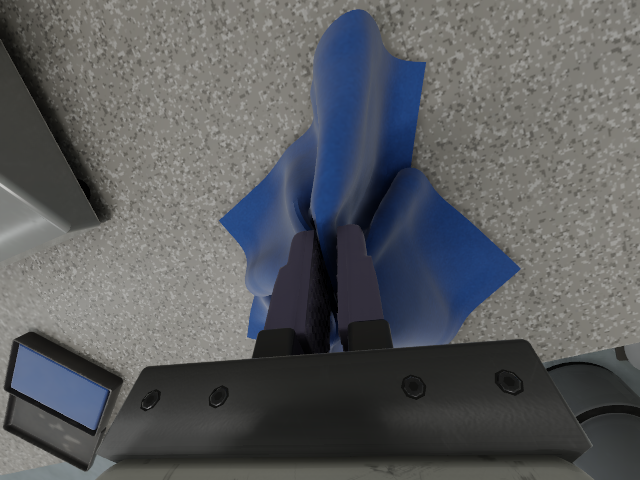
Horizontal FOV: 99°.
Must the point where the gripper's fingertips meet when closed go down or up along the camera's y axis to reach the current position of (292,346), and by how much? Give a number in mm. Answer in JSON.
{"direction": "down", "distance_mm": 21}

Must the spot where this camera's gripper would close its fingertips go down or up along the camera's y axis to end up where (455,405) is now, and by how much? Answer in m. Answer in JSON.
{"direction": "down", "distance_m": 0.022}

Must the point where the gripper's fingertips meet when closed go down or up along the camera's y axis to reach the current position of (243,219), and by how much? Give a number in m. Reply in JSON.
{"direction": "up", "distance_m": 0.025}

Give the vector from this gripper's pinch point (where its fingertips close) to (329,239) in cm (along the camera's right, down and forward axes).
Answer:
(-0.2, -0.9, -1.5)

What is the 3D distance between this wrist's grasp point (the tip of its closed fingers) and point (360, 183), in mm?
50

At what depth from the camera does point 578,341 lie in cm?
21.5

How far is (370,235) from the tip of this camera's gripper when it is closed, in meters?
0.033

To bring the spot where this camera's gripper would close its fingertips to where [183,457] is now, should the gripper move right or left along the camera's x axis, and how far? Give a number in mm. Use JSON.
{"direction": "left", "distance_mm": 35}

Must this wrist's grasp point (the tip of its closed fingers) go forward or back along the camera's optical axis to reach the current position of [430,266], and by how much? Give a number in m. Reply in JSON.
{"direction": "forward", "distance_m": 0.069}

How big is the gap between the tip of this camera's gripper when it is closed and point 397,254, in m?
0.063

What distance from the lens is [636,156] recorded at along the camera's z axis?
180 millimetres

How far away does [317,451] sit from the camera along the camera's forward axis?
50 millimetres

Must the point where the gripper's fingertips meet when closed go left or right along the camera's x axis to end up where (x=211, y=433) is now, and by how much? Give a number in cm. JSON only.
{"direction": "left", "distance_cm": 2.9}

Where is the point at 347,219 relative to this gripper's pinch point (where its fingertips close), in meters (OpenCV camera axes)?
(0.008, -0.020, 0.009)

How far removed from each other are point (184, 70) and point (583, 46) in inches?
10.44

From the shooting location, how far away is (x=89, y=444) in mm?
310

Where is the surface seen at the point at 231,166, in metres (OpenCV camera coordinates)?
(-0.070, -0.058, 0.215)

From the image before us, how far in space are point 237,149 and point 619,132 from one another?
0.856 ft

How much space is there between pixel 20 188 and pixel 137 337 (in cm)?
15.8

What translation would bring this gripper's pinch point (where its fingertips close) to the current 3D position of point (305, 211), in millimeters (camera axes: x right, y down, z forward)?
(-14, -23, 5)
